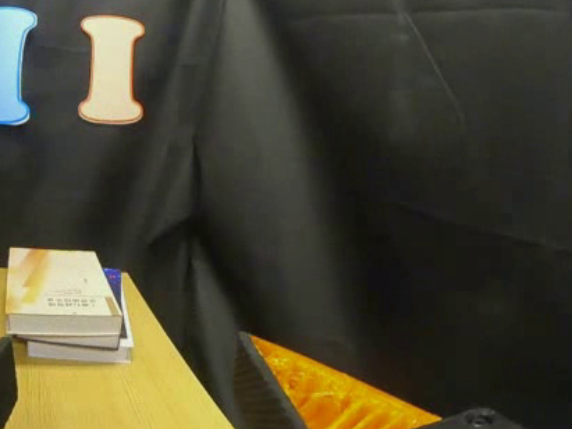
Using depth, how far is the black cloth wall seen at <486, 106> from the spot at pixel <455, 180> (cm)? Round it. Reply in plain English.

Around 15 cm.

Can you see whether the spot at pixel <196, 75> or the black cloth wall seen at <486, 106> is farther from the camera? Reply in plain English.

The spot at pixel <196, 75>, I'd say.

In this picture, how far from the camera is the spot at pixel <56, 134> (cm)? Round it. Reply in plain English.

90 cm.

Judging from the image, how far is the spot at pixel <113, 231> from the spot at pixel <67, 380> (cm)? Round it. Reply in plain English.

That's roughly 58 cm.

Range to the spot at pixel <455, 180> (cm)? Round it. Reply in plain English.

Its depth is about 73 cm.

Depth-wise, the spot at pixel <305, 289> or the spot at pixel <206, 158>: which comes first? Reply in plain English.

It looks like the spot at pixel <305, 289> is nearer.

